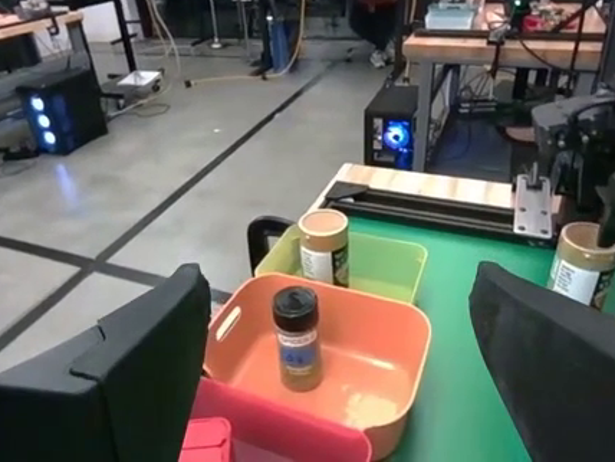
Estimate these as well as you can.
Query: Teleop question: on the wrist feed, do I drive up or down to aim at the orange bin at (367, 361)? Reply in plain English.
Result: To aim directly at the orange bin at (367, 361), the end effector must shift, in its own camera frame, down.
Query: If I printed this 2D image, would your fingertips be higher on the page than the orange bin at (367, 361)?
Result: Yes.
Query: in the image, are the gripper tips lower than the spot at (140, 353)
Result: No.
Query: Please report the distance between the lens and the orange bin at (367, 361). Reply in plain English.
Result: In camera coordinates, the orange bin at (367, 361) has a depth of 0.507 meters.
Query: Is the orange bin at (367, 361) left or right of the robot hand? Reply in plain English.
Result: The orange bin at (367, 361) lies to the gripper's right.
